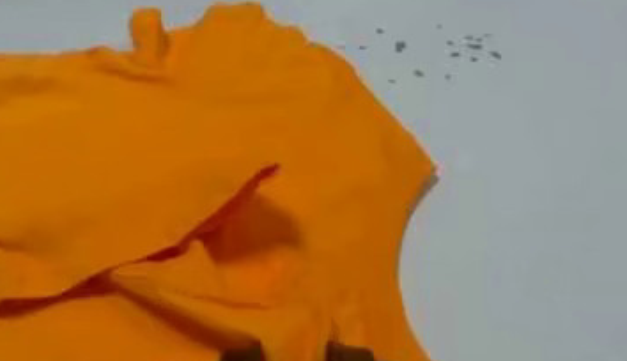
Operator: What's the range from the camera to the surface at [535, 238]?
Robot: Maybe 11.8 inches.
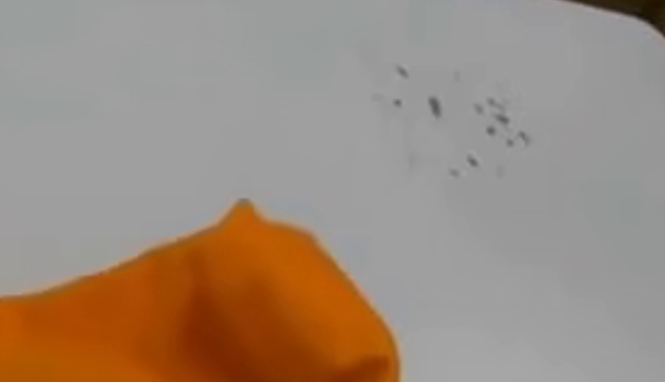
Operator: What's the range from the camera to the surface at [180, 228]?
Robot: Maybe 13.7 inches.
